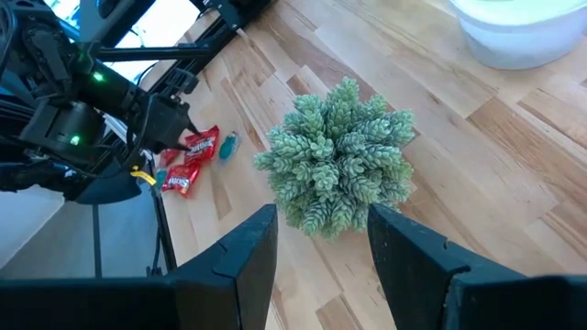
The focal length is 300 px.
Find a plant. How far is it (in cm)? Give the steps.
Pixel: (339, 170)
Opposite edges: (275, 193), (412, 116)
Size in pixels = √((412 − 275)² + (193 − 116)²) = 157 px
Physical size ≈ 14.0 cm
Depth = focal length × physical size / size in pixels = 300 × 14.0 / 157 = 26.8 cm
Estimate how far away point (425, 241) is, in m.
0.07
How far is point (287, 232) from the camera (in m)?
0.39
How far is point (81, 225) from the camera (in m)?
2.46
